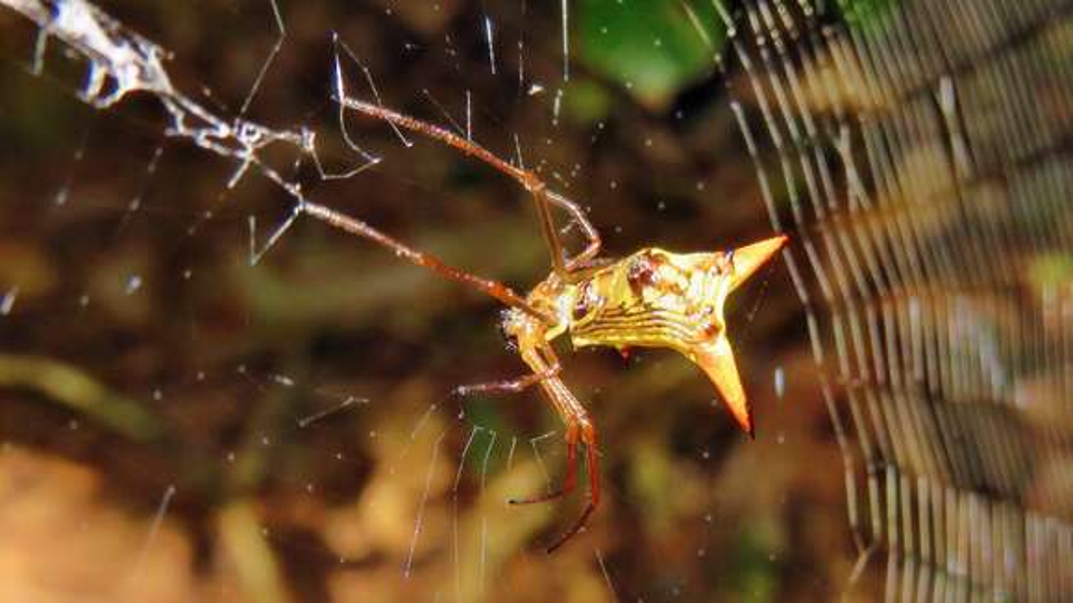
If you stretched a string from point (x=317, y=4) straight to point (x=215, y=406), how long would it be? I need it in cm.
Taking depth into account, point (x=317, y=4) and point (x=215, y=406) are 1.8 centimeters apart.

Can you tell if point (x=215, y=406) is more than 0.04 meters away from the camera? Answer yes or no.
Yes.

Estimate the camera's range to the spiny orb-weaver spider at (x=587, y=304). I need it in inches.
The spiny orb-weaver spider at (x=587, y=304) has a depth from the camera of 2.0 inches.

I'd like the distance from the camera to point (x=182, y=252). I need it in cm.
Seen from the camera, point (x=182, y=252) lies at a depth of 6.2 centimeters.

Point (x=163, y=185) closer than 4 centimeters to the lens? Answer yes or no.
No.

